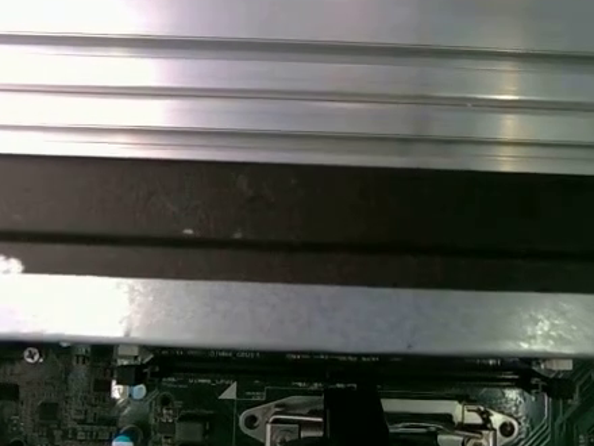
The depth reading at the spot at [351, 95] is 0.236 m.
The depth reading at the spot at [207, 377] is 0.201 m.
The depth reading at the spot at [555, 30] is 0.230 m.
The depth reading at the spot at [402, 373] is 0.198 m.
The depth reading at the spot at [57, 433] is 0.202 m.
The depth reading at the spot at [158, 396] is 0.202 m.
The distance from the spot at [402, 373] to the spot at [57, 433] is 0.129 m.
